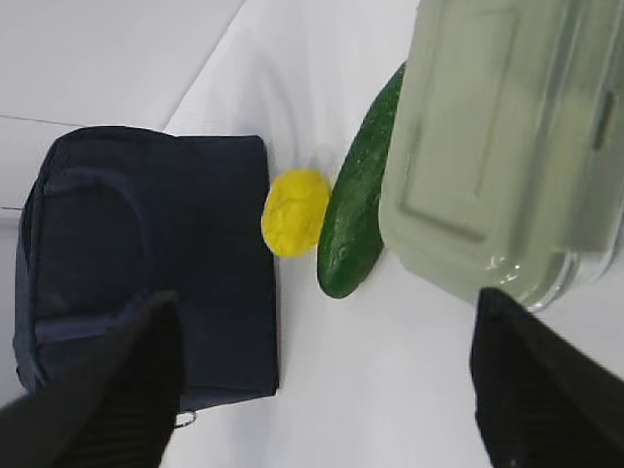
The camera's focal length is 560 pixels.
Should the jaws be shifted right to match up with the lemon?
(A) No
(B) Yes
(A)
My camera shows the lunch box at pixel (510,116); should I move up or down in this frame to point straight at it?
(A) up
(B) down
(A)
State the distance between the gripper fingertips and the cucumber.
(A) 20.3cm
(B) 9.4cm
(A)
Is the bag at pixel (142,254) less than 20cm away from the gripper tips or not?
(A) No
(B) Yes
(A)
Robot, how far forward along the gripper's axis is the lunch box from your fingertips?
(A) 9.0cm
(B) 6.3cm
(C) 3.1cm
(D) 4.4cm
(A)
Quick one: lateral offset from the jaws to the lunch box?
(A) 6.6cm right
(B) 6.6cm left
(A)
